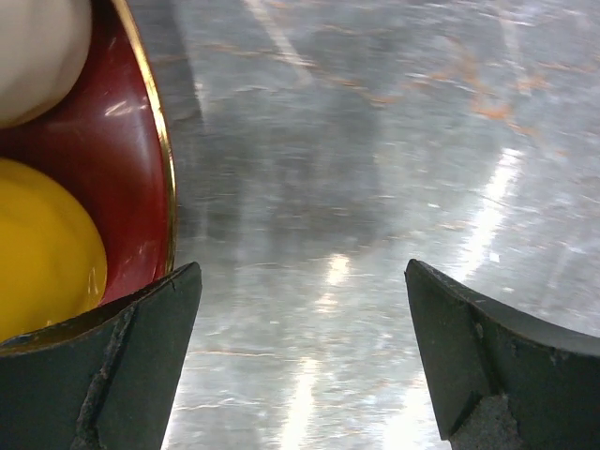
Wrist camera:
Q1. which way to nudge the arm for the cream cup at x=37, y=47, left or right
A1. Left

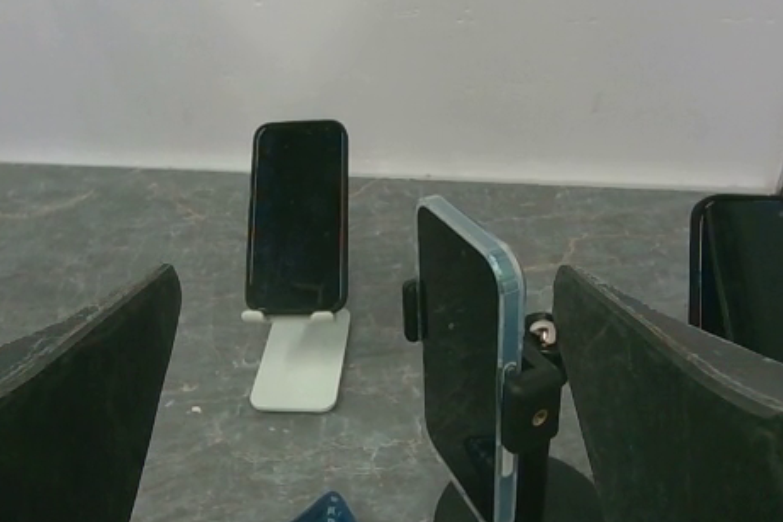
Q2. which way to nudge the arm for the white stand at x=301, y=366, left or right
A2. Left

